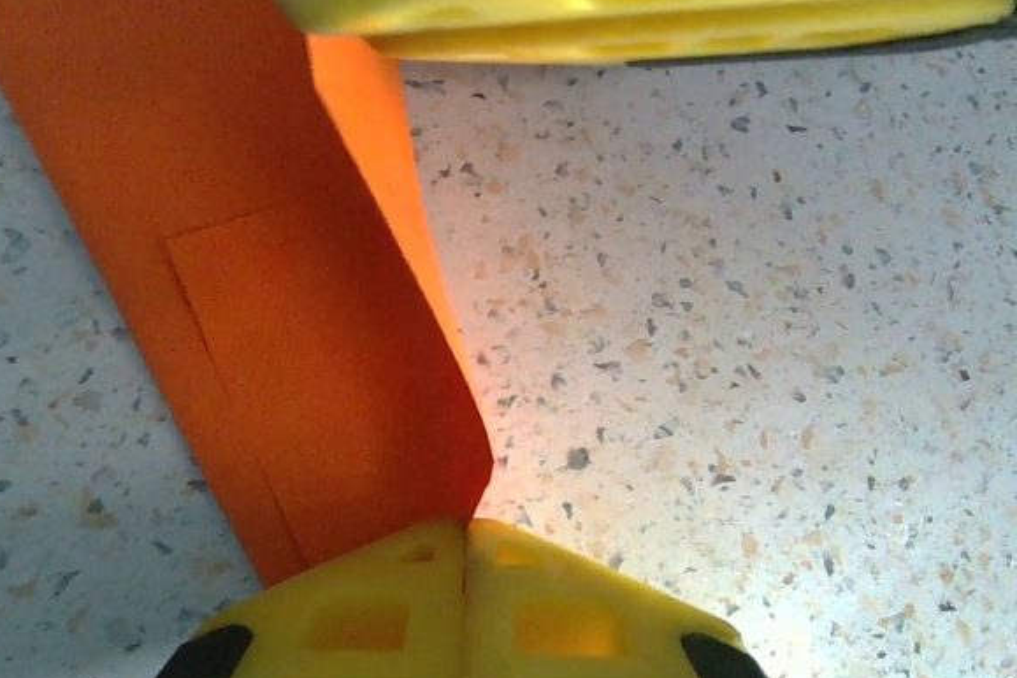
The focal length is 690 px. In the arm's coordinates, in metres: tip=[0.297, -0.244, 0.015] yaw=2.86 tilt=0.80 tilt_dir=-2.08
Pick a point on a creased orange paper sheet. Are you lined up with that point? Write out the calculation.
Creased orange paper sheet: pixel (241, 195)
Spot straight below the gripper: (456, 557)
Error right in the image ≈ -0.034 m
Error up in the image ≈ 0.049 m
Image right, in the arm's axes = (cos(yaw), sin(yaw)) = (cos(2.86), sin(2.86)) = (-0.961, 0.278)
Image up, in the arm's axes = (-sin(yaw), cos(yaw)) = (-0.278, -0.961)
Move = error right × image right + error up × image up = -0.034 × (-0.961, 0.278) + 0.049 × (-0.278, -0.961) = (0.019, -0.057) m
Target = tip + move = (0.297, -0.244) + (0.019, -0.057) = (0.316, -0.301) m
Length of the move = √(0.019² + (-0.057)²) = 0.060 m
Lined up (within 0.02 m)? 0.060 ≥ 0.02, so no
